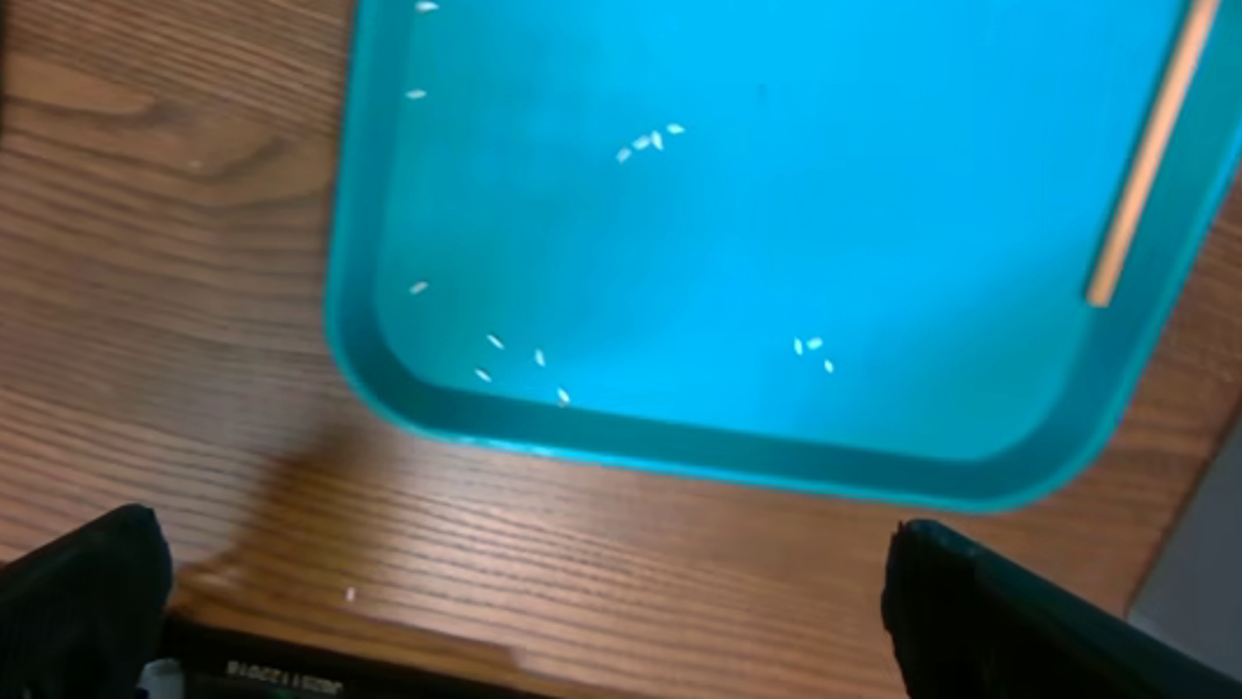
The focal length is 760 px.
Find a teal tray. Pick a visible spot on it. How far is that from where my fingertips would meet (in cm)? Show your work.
Where the fingertips would meet: pixel (522, 549), depth ≈ 9.5 cm
Teal tray: pixel (891, 33), depth ≈ 25.2 cm
Ahead = object depth − fingertip depth = 25.2 − 9.5 = 15.7 cm
Right of the fingertips ≈ 12.2 cm
Down from the fingertips ≈ -11.7 cm
Total distance = √(ahead² + right² + down²) = √(15.7² + 12.2² + (-11.7)²) = 23.1 cm
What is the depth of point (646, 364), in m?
0.282
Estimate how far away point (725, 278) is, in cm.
27.4
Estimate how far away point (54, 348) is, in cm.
26.9
